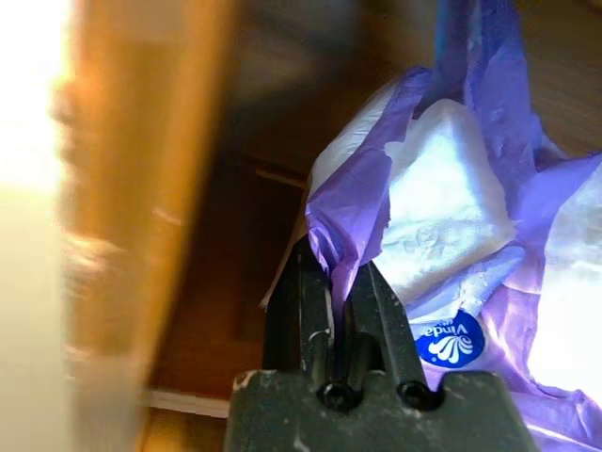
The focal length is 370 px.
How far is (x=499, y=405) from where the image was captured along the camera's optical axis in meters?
0.057

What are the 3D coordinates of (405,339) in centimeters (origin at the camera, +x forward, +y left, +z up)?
(7.1, -2.0, -2.2)

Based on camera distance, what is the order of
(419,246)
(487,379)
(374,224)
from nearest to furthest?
(487,379) < (374,224) < (419,246)

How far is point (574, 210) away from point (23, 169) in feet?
0.593

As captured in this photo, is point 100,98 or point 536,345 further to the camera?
point 536,345

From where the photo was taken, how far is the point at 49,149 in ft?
0.291

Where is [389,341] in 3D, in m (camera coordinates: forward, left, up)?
(0.070, -0.017, -0.022)

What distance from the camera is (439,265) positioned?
127 mm

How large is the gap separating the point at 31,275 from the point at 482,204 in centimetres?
14.5

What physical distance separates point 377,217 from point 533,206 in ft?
0.287

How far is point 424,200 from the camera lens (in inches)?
4.90

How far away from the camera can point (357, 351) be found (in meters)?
0.071

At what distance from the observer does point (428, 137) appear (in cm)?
12.0

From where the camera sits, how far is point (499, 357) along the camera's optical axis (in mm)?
133

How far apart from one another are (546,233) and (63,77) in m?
0.160

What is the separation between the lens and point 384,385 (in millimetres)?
61

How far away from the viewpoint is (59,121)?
0.085 metres

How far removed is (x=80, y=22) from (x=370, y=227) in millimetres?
74

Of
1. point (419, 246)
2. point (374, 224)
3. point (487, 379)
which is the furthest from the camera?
point (419, 246)

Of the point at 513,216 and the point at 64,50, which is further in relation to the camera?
the point at 513,216

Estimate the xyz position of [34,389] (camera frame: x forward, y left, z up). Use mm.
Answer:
(127, 92, -56)

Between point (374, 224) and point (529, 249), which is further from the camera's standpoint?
point (529, 249)
